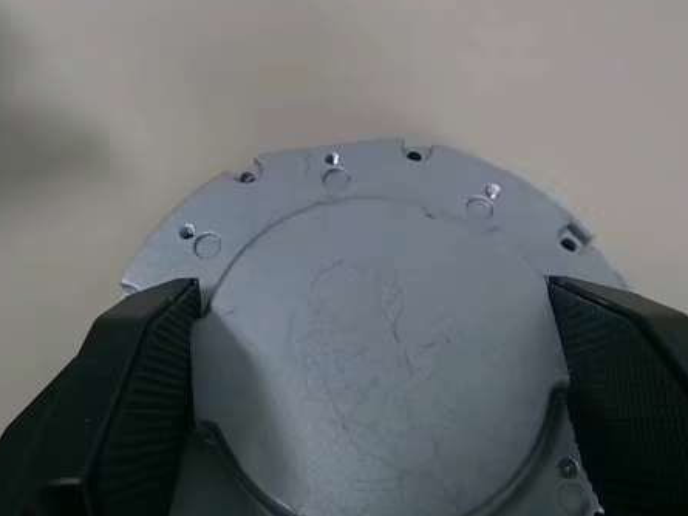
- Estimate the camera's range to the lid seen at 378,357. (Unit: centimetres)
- 9 cm
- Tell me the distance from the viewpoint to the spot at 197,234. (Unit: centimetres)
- 10 cm
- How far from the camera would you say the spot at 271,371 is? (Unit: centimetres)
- 9 cm
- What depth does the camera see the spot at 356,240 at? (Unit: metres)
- 0.10 m
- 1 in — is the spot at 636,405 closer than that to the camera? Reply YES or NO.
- NO
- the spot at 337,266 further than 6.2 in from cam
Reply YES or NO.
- NO
